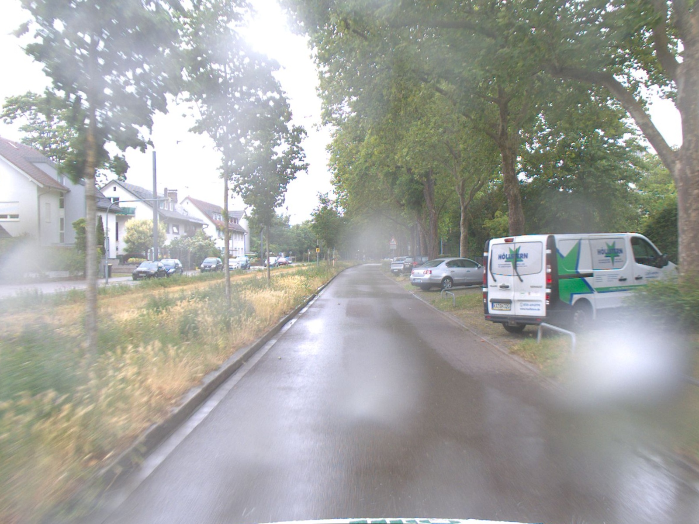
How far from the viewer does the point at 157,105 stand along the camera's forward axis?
7.33 m

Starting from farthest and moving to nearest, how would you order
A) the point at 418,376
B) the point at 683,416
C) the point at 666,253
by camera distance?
1. the point at 666,253
2. the point at 418,376
3. the point at 683,416

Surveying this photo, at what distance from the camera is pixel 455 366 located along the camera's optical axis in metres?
10.1

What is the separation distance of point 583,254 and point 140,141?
9201 millimetres

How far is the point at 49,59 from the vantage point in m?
7.65

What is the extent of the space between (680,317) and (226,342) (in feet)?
24.9

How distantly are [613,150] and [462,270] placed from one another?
938cm

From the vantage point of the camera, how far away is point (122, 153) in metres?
7.40

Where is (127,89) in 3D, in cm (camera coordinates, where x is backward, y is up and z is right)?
(-731, 170, -228)

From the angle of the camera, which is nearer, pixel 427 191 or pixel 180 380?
pixel 180 380

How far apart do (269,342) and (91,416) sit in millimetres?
7812

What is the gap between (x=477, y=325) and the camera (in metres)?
16.4

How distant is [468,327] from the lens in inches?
634

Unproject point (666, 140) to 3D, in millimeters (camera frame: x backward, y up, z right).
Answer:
(-12578, 2089, 5712)

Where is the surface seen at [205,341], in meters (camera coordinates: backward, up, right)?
(-11.54, -1.23, -2.34)

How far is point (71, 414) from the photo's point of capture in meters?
4.56

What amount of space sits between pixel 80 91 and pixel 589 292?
32.3 feet

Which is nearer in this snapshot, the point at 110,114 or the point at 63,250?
the point at 110,114

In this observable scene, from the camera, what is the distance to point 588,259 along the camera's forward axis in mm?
13620

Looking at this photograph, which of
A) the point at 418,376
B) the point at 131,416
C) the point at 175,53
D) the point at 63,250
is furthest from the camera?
the point at 63,250

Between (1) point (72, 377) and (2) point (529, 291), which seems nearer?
(1) point (72, 377)

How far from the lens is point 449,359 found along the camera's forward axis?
1104 centimetres

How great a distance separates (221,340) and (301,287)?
13005 millimetres
